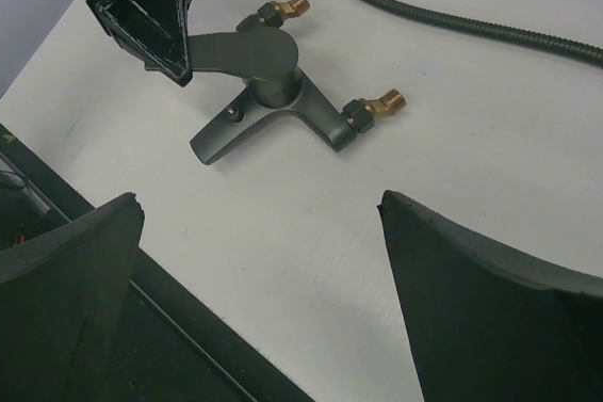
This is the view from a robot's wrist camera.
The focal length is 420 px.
### Does the TCP fall short of the hose at column 577, row 50 after 30 centimetres along its heading?
No.

### Left or right of the claw is the hose at column 577, row 50?
right

